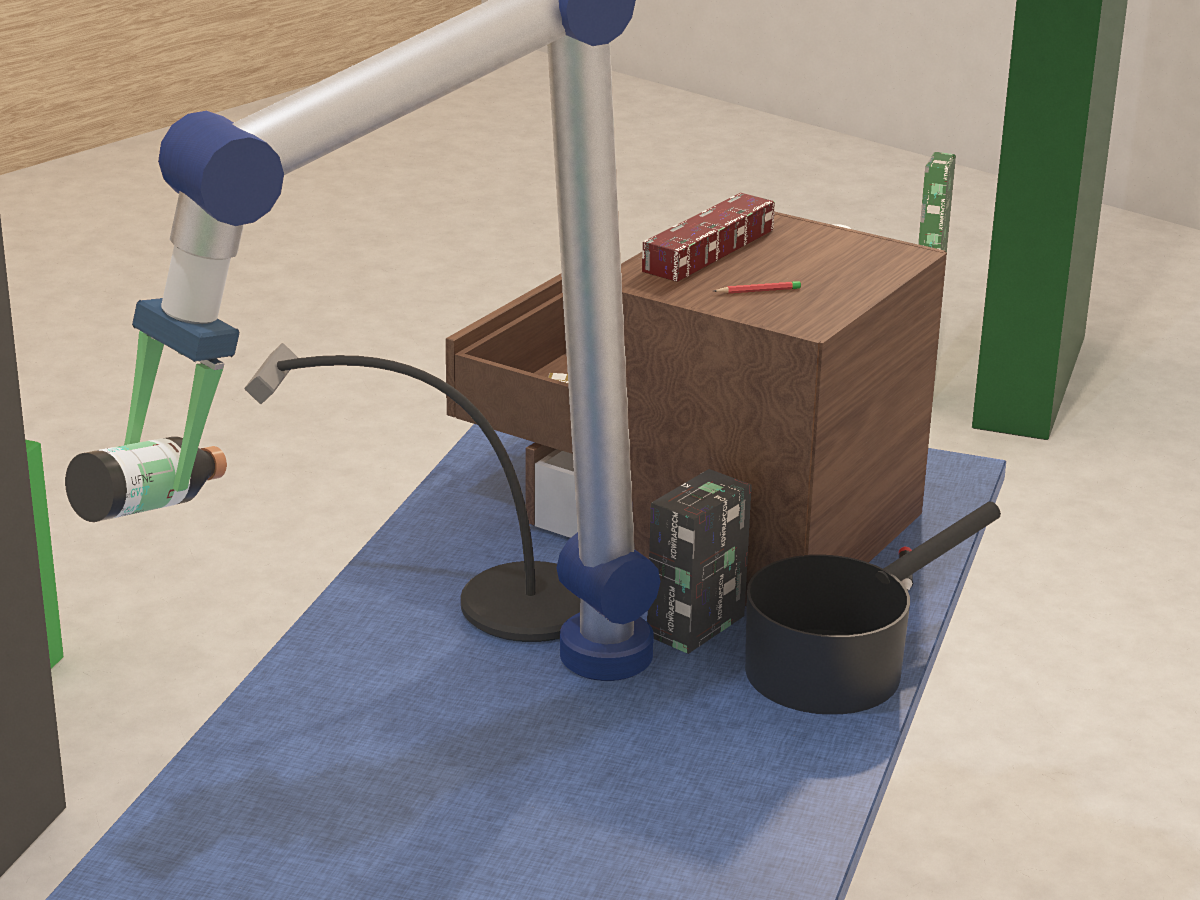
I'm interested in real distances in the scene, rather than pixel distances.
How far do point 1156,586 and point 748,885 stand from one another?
7.195 feet

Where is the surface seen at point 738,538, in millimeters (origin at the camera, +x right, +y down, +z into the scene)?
(150, 96, 2371)

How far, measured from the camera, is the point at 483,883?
2003 millimetres

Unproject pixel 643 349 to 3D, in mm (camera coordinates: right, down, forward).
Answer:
(47, -110, 2396)

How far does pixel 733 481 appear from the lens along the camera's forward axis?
2.364m

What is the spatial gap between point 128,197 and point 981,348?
7.875ft

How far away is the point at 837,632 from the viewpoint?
2.399 metres

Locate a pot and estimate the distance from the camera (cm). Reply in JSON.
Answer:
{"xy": [837, 610], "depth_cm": 239.0}

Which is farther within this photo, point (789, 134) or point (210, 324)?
point (789, 134)

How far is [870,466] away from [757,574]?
0.231m

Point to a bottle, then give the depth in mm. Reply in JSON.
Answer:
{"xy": [136, 478], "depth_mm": 1880}

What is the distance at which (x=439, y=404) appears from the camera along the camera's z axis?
4643 mm

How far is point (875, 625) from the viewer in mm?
2370

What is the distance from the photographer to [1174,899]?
125.87 inches

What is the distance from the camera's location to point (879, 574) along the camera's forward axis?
2.342 m

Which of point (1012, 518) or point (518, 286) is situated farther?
point (518, 286)

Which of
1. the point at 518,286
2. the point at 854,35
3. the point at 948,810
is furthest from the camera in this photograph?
the point at 854,35

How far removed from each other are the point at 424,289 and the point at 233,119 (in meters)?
1.400

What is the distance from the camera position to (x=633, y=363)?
2.411m
